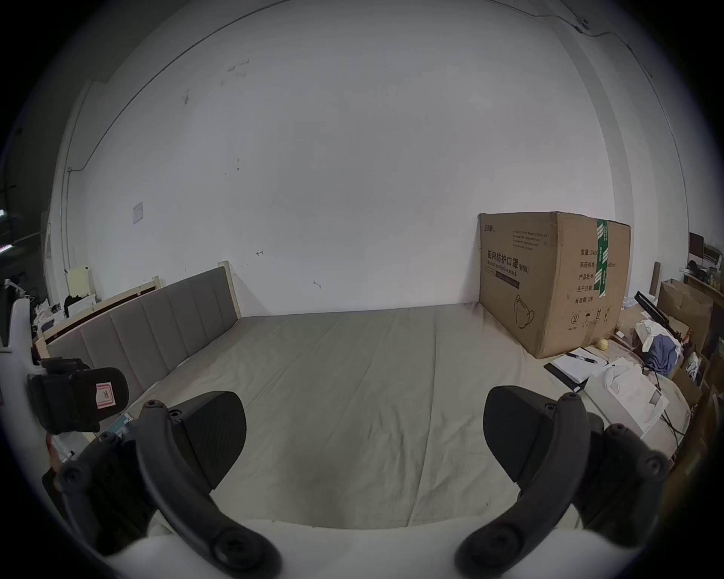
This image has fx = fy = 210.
> Under 30 inches from the camera, the spot at (414, 277)? (Y/N)
N.
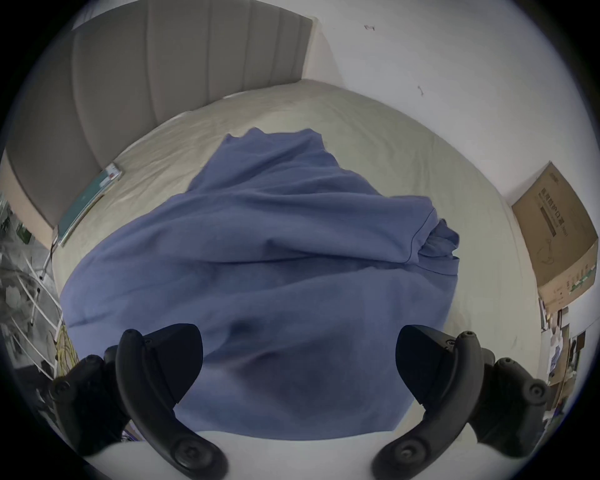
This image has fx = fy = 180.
> Under 12 inches from the camera, the spot at (307, 351)? (Y/N)
Y.
